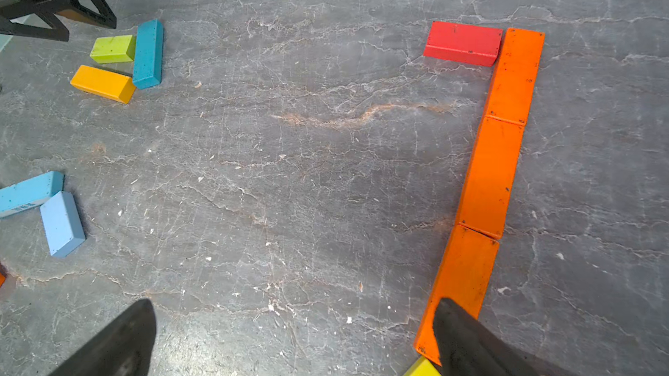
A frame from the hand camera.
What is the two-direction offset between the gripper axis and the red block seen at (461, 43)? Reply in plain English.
The move is 15.2 centimetres right and 6.1 centimetres up.
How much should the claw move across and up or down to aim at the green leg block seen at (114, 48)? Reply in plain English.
Approximately 24.2 centimetres left and 4.3 centimetres up.
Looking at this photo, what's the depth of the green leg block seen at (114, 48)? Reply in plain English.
Looks like 37.5 centimetres.
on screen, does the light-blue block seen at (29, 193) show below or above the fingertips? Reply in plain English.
In the 2D image, the light-blue block seen at (29, 193) is above the fingertips.
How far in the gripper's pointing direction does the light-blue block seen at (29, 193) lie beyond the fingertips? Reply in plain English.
20.9 centimetres along the approach axis.
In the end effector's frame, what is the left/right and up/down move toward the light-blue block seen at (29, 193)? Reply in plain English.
The sideways and vertical offset from the gripper's axis to the light-blue block seen at (29, 193) is 30.6 centimetres left and 8.9 centimetres down.
